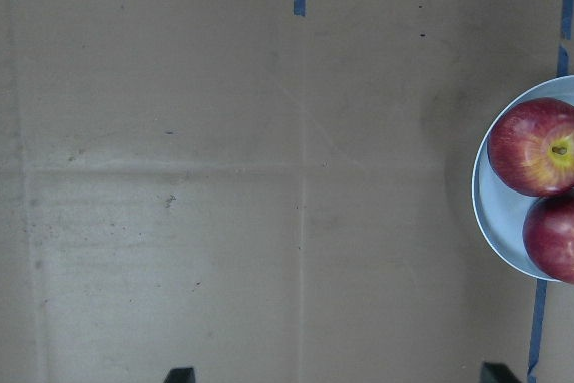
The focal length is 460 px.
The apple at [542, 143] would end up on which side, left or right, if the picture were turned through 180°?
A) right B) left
B
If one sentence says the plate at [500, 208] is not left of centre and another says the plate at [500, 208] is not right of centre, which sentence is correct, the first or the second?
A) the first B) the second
A
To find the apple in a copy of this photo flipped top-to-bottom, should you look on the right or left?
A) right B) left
A
